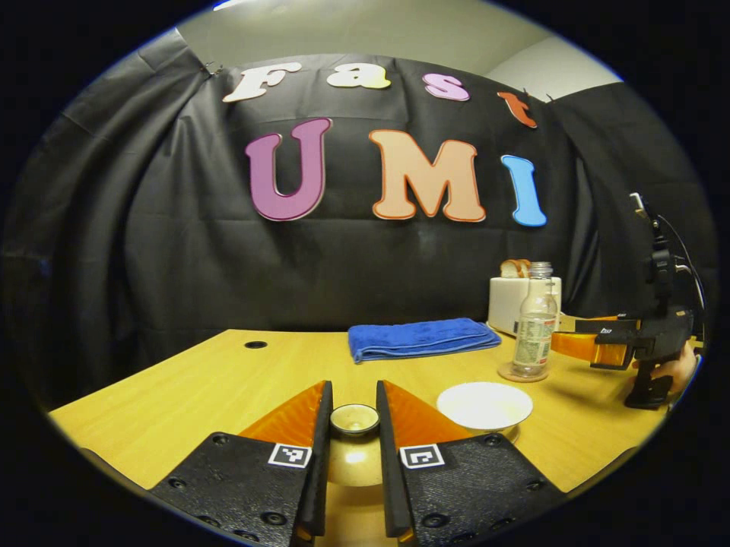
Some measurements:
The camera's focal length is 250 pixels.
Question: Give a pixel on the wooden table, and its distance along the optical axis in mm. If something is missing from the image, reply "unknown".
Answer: x=189, y=395, 223 millimetres

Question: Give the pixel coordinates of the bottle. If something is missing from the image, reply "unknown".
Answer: x=534, y=323

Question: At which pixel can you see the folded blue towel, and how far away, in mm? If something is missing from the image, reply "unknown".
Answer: x=421, y=338, 525 millimetres

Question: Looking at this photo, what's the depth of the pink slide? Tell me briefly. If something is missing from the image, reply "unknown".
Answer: unknown

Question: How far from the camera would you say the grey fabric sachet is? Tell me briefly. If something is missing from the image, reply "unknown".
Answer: unknown

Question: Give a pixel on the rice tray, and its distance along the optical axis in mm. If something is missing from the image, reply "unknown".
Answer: unknown

